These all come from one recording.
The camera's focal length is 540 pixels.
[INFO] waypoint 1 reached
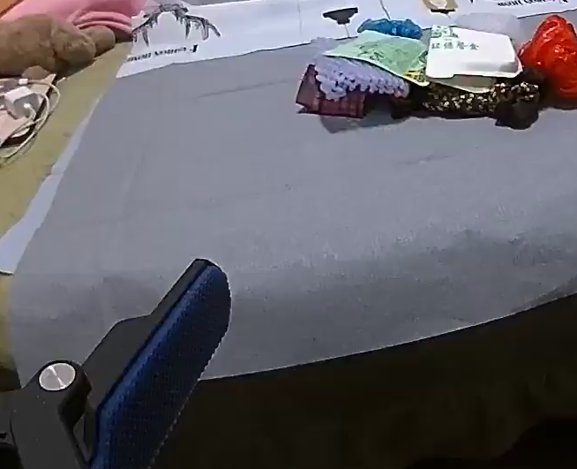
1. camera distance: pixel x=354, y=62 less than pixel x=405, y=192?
No
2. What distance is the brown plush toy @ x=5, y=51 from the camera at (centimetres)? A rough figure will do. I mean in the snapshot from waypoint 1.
77 centimeters
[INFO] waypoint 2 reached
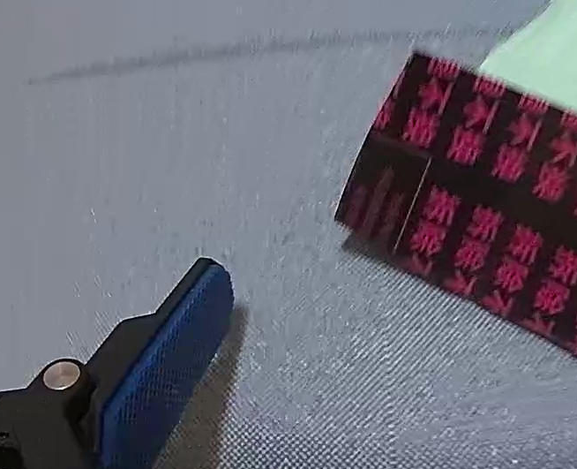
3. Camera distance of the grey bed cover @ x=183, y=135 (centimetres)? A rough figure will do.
17 centimeters
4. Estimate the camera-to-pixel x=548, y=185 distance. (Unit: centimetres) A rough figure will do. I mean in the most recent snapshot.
10 centimeters
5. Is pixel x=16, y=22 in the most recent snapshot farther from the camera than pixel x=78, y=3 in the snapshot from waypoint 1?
No
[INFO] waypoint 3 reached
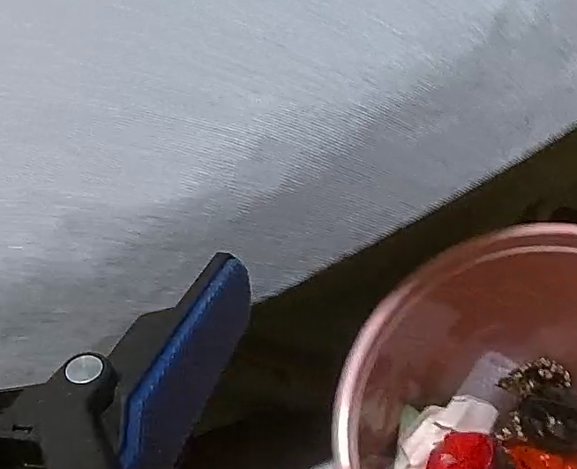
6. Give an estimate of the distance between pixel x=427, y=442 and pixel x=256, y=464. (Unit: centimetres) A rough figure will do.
17 centimeters
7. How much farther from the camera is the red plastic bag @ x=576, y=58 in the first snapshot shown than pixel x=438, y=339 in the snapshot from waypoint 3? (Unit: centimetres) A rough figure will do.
11 centimeters
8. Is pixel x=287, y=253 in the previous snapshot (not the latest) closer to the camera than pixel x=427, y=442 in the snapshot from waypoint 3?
Yes
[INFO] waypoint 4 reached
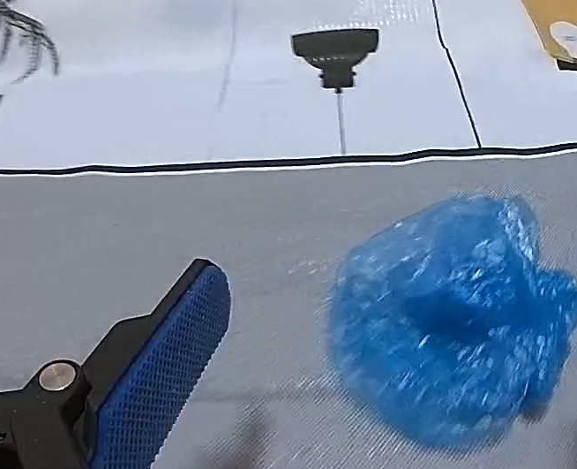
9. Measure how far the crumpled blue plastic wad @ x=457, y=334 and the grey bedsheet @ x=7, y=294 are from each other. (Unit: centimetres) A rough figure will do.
18 centimeters
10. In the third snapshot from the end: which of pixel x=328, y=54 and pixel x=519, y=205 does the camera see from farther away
Pixel x=328, y=54
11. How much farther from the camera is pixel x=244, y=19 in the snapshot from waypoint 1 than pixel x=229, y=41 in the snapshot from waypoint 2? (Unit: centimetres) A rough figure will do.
62 centimeters
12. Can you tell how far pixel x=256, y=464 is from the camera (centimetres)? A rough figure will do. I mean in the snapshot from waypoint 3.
49 centimeters
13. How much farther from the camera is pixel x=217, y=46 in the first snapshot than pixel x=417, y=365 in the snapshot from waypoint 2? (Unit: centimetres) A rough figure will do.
66 centimeters
